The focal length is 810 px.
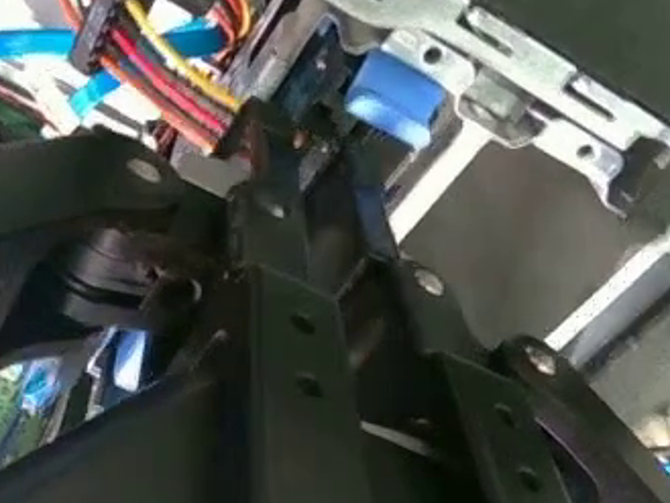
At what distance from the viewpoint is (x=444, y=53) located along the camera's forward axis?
144 millimetres

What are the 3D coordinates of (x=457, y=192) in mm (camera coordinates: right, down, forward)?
(42, -21, 292)

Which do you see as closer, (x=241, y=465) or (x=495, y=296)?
(x=241, y=465)

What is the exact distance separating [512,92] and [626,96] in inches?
0.88

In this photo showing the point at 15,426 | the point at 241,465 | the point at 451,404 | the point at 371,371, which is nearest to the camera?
the point at 241,465

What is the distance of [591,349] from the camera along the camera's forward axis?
17.2 centimetres

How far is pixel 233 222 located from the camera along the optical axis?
113 mm

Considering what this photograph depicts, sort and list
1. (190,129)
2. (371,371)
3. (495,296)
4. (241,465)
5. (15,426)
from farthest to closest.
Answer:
1. (15,426)
2. (495,296)
3. (190,129)
4. (371,371)
5. (241,465)

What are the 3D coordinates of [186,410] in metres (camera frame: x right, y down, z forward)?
(-0.015, 0.016, 0.080)

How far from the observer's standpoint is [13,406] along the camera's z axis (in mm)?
391

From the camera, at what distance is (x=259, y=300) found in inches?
3.54

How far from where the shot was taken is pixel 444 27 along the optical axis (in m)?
0.132

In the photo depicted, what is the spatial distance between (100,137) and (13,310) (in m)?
0.028

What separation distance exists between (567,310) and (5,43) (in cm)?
13.8

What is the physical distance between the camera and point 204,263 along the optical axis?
111 mm

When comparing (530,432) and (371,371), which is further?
(371,371)

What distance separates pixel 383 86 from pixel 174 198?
5.4 cm

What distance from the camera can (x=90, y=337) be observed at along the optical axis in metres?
0.105

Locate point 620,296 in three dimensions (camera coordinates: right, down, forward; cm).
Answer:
(5.6, 0.9, 16.7)

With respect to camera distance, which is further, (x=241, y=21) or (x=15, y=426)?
(x=15, y=426)

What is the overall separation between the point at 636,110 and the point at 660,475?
0.208ft

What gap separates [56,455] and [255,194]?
6.1 cm

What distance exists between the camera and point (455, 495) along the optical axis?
8.7 centimetres
